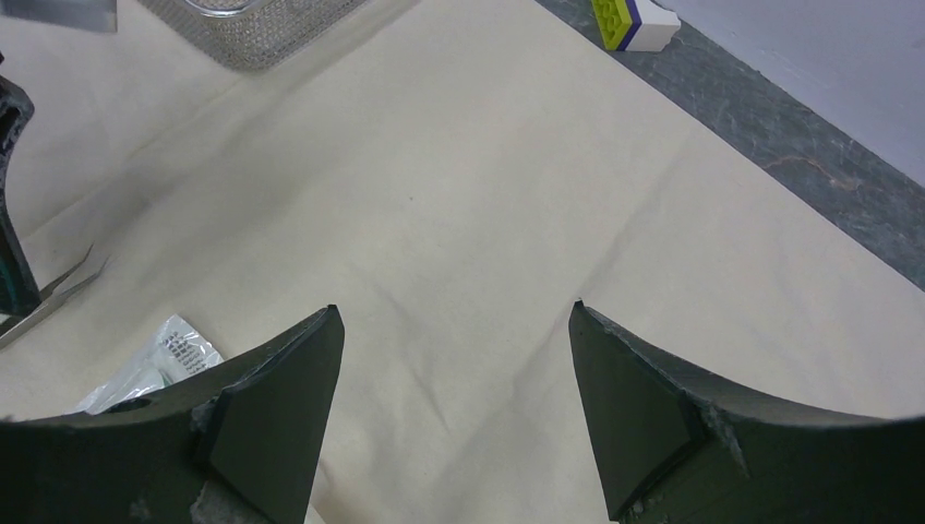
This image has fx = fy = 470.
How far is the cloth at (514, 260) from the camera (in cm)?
35.7
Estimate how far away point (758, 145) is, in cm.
42.0
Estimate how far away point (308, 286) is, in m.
0.306
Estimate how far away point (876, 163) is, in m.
0.439
